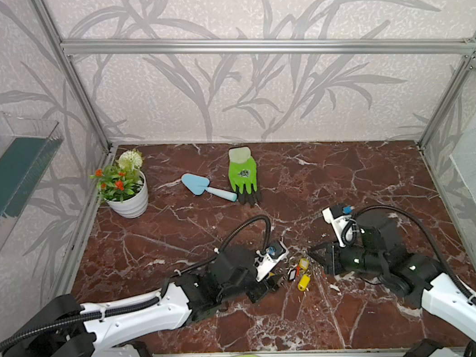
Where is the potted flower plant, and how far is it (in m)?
(122, 185), 0.918 m
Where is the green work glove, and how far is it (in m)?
(242, 169), 1.135 m
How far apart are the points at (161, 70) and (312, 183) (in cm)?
60.7
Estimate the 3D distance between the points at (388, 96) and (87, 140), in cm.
104.2
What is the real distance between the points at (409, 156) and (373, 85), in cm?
29.8
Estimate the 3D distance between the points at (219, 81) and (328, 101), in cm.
37.5
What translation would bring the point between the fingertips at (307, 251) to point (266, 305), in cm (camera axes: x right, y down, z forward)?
-9.2, 15.7, 7.8
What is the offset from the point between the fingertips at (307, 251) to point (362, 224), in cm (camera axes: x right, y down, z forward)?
7.7, -8.9, -16.0
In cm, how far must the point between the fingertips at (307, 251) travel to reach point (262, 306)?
20.5
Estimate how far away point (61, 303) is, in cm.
45.3
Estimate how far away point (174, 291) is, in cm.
58.0
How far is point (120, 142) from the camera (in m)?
1.257
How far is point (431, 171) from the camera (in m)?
1.210
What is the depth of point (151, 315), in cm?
52.0
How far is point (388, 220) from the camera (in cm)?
61.1
